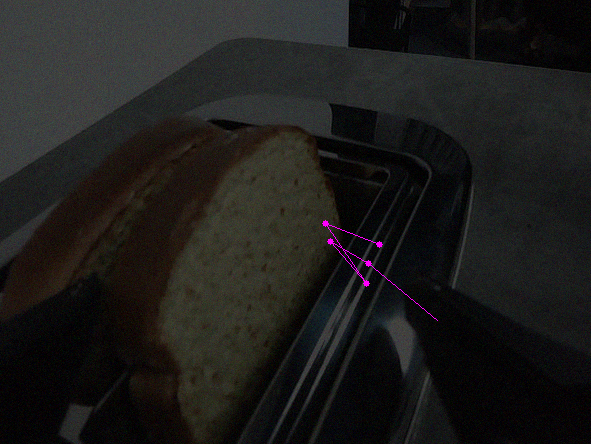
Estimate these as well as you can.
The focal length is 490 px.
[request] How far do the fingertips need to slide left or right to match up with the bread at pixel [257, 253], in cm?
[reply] 0.1 cm right.
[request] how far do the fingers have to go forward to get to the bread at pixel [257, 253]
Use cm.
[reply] ~2.4 cm.
